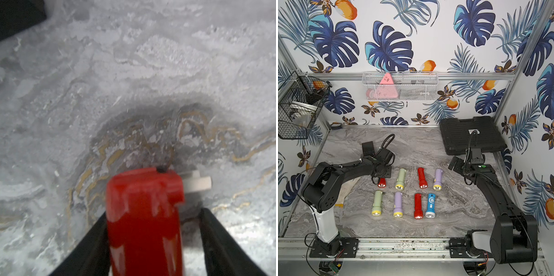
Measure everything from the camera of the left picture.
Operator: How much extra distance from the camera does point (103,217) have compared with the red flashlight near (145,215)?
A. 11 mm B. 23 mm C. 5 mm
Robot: B
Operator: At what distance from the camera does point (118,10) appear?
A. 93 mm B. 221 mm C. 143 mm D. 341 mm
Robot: A
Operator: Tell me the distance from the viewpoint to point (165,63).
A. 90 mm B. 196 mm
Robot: A
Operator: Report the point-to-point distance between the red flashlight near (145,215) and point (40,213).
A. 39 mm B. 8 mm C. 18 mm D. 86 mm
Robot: D
